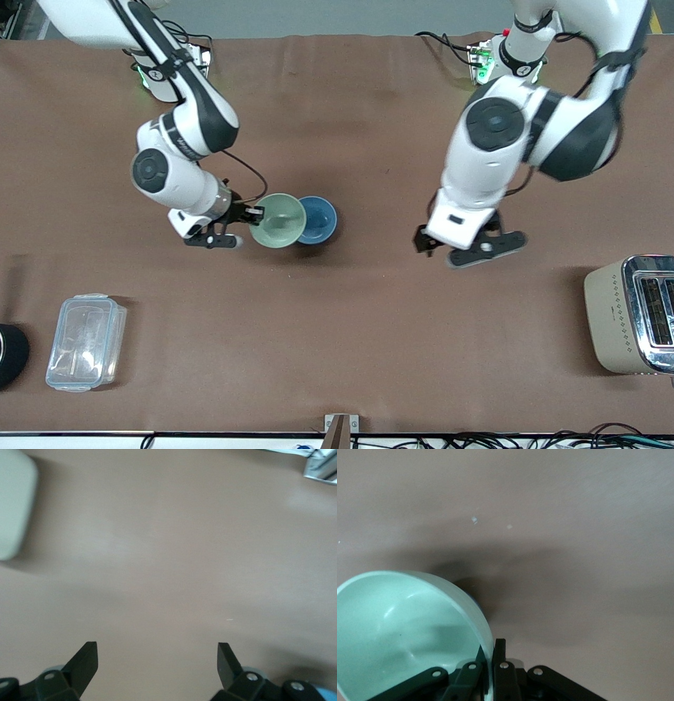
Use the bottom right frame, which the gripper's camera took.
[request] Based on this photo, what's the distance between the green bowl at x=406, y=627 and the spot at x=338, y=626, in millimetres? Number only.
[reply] 47
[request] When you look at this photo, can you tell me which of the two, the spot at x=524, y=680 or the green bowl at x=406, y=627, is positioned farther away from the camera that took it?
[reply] green bowl at x=406, y=627
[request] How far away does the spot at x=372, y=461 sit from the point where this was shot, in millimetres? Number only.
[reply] 262
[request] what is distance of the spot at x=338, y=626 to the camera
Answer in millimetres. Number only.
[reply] 147
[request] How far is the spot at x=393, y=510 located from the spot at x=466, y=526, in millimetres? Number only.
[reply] 108
